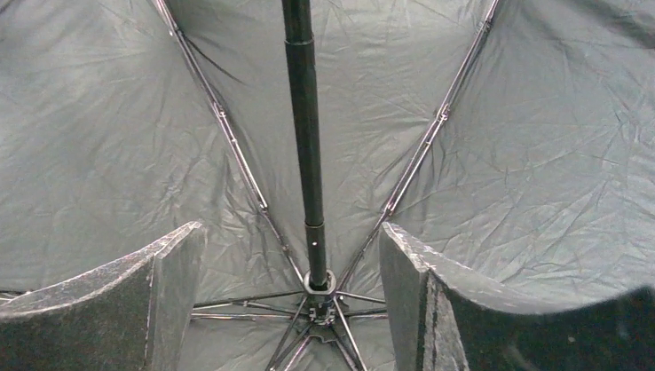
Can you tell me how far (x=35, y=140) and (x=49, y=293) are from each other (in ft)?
1.18

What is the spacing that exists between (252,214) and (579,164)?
0.943 feet

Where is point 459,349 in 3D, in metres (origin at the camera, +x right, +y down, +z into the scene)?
(0.025, 0.031, 0.074)

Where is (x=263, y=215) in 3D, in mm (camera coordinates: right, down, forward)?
(-60, 28, 356)

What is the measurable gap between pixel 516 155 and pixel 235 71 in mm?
302

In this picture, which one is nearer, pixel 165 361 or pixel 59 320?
pixel 59 320

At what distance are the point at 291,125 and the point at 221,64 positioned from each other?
0.11 meters

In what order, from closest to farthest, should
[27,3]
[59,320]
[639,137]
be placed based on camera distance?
[59,320], [639,137], [27,3]

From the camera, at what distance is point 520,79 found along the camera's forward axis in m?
0.39

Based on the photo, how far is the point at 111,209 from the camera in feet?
1.10

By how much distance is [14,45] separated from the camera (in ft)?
1.15

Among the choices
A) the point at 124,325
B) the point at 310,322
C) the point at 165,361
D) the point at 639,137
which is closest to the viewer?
the point at 124,325

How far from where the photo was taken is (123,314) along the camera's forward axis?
0.268ft

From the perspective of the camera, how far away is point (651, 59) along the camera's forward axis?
0.34 metres

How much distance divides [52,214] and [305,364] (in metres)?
0.25

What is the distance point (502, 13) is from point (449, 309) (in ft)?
1.43

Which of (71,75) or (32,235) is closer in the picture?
(32,235)

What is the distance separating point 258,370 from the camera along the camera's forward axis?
281mm

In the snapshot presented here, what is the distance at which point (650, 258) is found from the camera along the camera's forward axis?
11.40 inches

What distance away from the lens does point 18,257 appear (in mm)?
301

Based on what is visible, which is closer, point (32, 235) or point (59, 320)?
point (59, 320)

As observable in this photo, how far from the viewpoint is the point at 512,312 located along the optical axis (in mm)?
56

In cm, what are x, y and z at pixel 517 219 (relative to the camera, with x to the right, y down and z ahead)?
(15.7, 2.8, 32.5)
